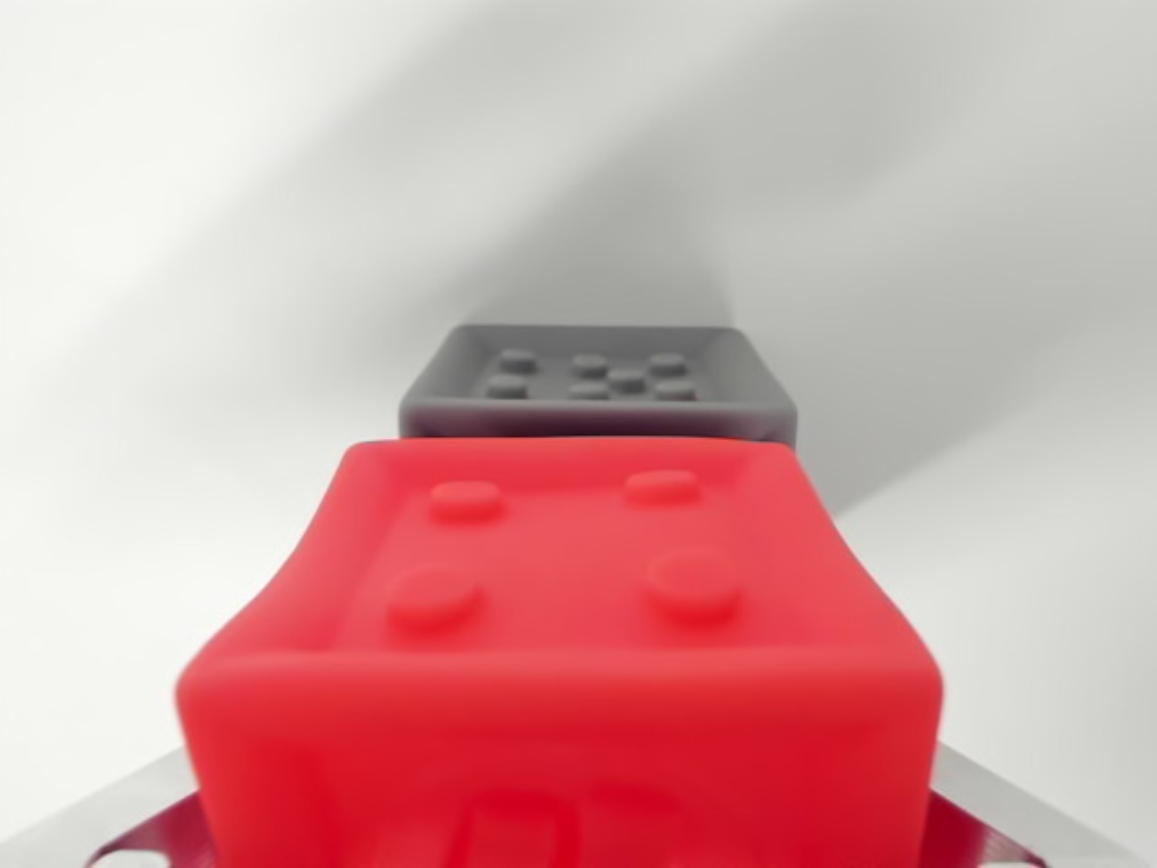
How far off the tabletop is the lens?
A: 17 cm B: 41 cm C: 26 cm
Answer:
A
